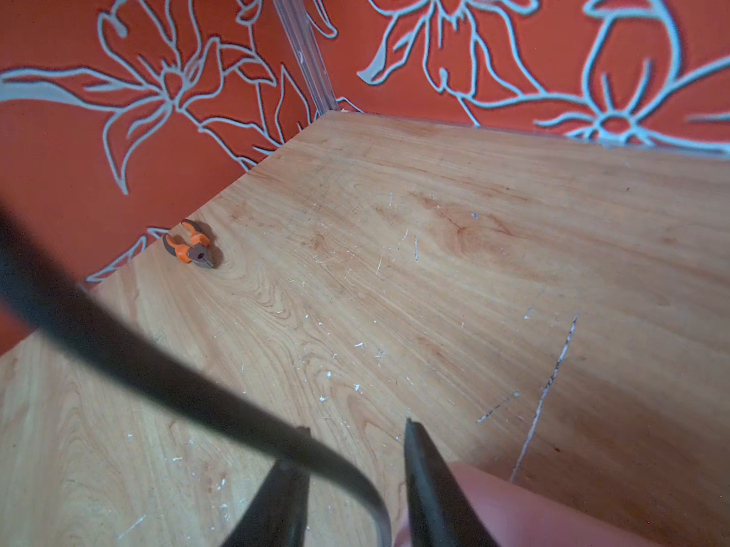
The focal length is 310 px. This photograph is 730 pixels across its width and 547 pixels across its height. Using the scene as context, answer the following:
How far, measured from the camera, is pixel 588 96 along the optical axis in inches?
14.06

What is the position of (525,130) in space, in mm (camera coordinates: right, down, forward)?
(223, -186, 425)

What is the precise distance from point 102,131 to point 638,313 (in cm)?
71.3

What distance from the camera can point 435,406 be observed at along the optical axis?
24.3 centimetres

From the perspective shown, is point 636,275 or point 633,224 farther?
point 633,224

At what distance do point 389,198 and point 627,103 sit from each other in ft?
0.92

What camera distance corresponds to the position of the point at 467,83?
0.44 meters

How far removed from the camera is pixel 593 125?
370mm

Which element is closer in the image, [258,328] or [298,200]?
[258,328]

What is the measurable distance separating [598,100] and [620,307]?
0.24 metres

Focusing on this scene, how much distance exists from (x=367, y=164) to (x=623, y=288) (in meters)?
0.37

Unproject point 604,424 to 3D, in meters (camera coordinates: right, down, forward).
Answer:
(0.157, 0.092, 0.206)

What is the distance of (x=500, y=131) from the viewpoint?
0.45 meters

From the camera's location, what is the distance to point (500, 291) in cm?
28.6

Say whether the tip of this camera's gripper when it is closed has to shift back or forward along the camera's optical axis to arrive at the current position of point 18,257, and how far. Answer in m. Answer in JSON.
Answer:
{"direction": "back", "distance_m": 0.056}

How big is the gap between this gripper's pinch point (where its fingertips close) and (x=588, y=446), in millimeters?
188

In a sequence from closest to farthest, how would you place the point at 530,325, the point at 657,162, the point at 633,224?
the point at 530,325 → the point at 633,224 → the point at 657,162

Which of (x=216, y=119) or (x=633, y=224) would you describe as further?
(x=216, y=119)

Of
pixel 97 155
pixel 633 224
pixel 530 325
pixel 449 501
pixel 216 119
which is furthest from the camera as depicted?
pixel 216 119

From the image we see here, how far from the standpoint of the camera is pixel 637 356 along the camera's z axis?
22.3cm

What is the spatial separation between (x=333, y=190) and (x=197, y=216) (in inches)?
11.18

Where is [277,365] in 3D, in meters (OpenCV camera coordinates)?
(-0.089, 0.086, 0.309)

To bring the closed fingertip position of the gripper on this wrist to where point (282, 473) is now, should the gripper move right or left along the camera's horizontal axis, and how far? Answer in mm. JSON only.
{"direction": "left", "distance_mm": 18}

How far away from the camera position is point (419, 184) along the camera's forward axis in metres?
0.42

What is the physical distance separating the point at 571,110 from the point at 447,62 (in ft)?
0.59

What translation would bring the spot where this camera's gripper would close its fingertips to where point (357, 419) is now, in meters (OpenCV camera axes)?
(-0.005, 0.063, 0.158)

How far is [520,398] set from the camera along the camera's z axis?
0.754ft
